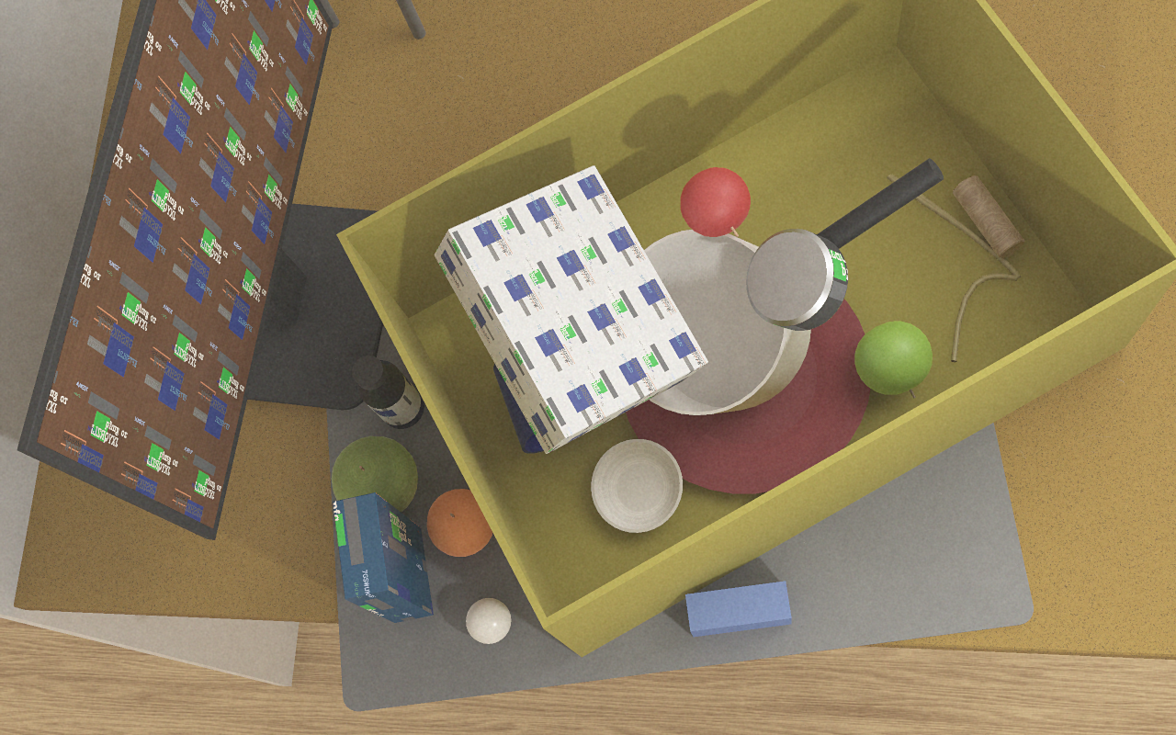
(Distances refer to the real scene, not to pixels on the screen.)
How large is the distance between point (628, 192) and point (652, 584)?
1.489 feet

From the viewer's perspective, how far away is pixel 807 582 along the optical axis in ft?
4.268

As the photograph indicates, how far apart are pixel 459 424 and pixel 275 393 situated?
0.740 ft

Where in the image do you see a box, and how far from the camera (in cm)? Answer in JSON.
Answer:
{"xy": [569, 307], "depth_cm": 119.4}

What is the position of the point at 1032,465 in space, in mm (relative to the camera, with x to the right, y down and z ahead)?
(421, 93, 1309)

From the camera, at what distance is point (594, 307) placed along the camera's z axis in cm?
120.2

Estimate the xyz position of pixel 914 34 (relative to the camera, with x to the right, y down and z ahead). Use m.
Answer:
(0.329, -0.336, 1.391)

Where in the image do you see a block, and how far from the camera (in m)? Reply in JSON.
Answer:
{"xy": [739, 609], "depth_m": 1.259}

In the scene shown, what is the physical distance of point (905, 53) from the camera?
1443 millimetres

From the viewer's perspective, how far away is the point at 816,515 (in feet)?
4.199

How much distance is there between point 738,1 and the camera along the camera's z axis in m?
1.503

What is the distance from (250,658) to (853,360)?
1.105 m

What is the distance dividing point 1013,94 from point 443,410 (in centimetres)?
58.7

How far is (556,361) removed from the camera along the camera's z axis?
1176 mm

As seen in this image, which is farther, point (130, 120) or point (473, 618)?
point (473, 618)

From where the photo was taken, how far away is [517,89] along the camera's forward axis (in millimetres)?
1507

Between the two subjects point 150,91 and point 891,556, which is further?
point 891,556

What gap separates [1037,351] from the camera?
3.709 feet

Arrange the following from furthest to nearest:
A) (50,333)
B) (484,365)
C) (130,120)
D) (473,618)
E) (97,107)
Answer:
(97,107)
(484,365)
(473,618)
(130,120)
(50,333)
